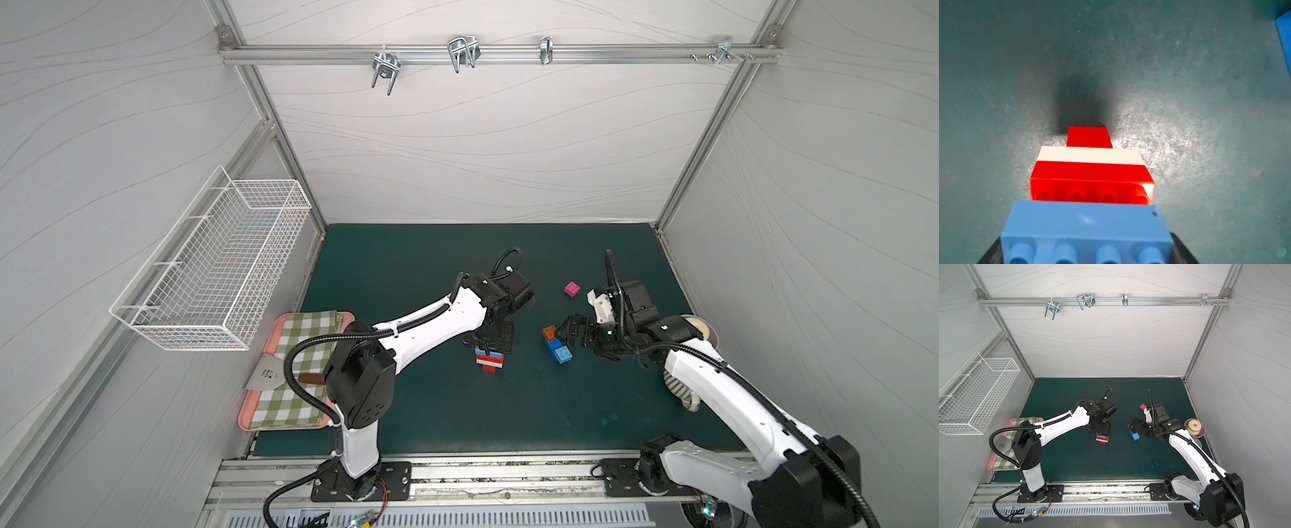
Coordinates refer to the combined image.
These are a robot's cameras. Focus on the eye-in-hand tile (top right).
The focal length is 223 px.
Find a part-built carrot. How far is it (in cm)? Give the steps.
Location: (1090, 175)
Edge pixels: (1035, 163), (1146, 166)
Span in the image = sqrt((1146 - 1035)^2 + (166 - 163)^2) = 111 px
Actual span: about 5.4 cm
Distance = focal length * actual span / span in the image = 223 * 5.4 / 111 = 10.8 cm
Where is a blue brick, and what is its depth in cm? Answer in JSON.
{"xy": [1084, 225], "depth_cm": 7.8}
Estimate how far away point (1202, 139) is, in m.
0.184
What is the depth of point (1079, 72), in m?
0.168
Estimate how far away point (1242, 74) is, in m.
0.168
